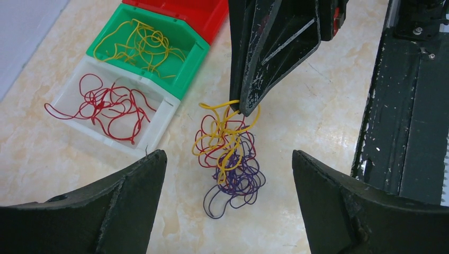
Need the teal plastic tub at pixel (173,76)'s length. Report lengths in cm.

~18.5 centimeters

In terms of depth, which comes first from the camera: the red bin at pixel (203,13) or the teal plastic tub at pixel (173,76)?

the teal plastic tub

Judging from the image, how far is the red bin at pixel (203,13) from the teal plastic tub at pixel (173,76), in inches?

~7.0 inches

